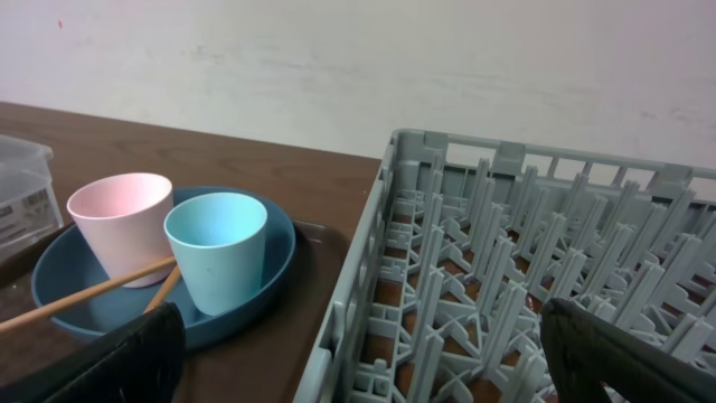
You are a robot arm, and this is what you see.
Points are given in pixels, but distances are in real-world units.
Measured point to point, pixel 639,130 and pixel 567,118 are 10 cm apart.
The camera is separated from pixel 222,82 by 62 cm.
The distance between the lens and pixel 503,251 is 29 cm.
